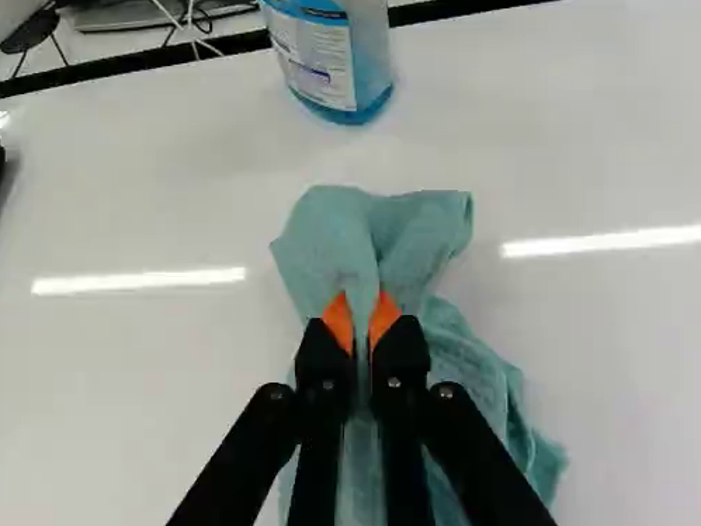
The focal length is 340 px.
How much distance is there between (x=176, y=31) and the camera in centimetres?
39.3

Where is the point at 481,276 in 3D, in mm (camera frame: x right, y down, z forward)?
(95, 10, 241)

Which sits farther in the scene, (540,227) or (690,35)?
(690,35)

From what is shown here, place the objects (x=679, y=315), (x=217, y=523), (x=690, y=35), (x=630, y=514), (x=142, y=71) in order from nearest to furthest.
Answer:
(x=217, y=523), (x=630, y=514), (x=679, y=315), (x=690, y=35), (x=142, y=71)

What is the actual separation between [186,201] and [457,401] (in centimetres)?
28.2

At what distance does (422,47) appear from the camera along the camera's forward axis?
336mm

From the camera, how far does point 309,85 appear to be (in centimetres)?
28.0

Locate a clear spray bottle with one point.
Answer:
(328, 24)

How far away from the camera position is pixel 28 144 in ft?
1.193

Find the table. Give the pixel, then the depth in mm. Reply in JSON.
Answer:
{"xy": [655, 363], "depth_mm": 205}

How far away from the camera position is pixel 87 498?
0.735ft

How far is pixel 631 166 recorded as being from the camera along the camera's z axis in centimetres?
25.5

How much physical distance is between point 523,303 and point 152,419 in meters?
0.268

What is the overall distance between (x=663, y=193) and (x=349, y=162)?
0.247 m

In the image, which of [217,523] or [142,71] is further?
[142,71]

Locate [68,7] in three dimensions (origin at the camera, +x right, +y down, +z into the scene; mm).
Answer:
(-394, -356, 447)

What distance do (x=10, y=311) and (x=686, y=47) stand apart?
0.653m

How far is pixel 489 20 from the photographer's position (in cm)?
33.7

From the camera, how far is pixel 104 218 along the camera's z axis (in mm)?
310

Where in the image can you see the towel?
(472, 369)
